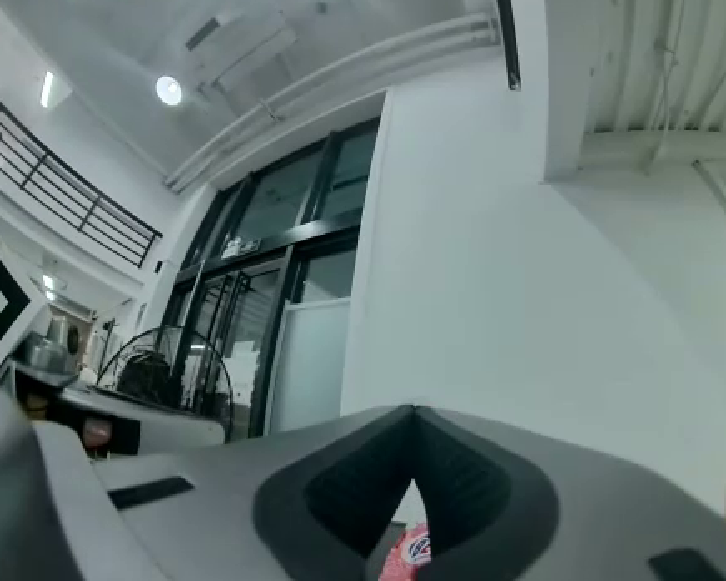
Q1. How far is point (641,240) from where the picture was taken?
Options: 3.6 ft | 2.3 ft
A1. 2.3 ft

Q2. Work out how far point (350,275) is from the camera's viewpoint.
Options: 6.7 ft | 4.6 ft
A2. 6.7 ft

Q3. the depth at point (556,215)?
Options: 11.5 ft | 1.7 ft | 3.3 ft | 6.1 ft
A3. 3.3 ft

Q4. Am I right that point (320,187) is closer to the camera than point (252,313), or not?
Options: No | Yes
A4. No

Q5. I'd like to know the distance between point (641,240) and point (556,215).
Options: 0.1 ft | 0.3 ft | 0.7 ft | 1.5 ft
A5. 1.5 ft

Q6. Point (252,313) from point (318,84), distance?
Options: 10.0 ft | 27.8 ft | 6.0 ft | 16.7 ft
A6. 10.0 ft

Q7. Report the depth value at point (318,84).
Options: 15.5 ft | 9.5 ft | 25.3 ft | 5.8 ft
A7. 9.5 ft

